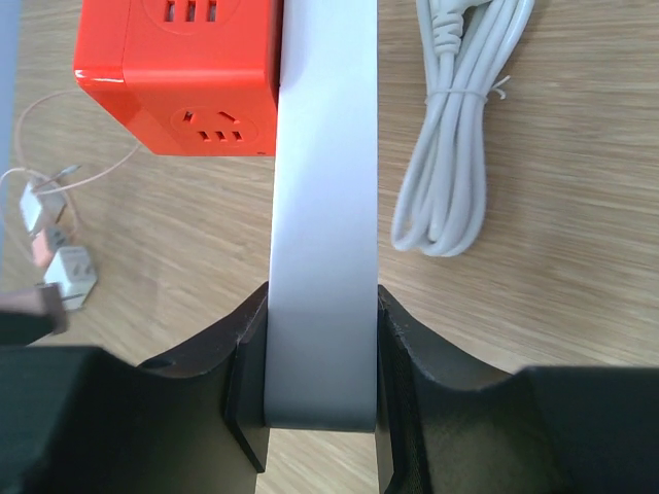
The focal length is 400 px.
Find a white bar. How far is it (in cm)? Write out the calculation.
Location: (321, 185)
Opposite edges: (273, 212), (376, 216)
Size in pixels = √((376 − 273)² + (216 − 212)²) = 103 px
True size ≈ 3.1 cm
Depth = focal length × true size ÷ size in pixels = 400 × 3.1 ÷ 103 = 12.0 cm
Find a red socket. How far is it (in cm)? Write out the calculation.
Location: (176, 83)
Opposite edges: (75, 78), (278, 78)
Size in pixels = 278 − 75 = 203 px
True size ≈ 6.0 cm
Depth = focal length × true size ÷ size in pixels = 400 × 6.0 ÷ 203 = 11.8 cm
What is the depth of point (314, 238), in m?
0.118
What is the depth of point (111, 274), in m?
0.455
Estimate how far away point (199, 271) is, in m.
0.362
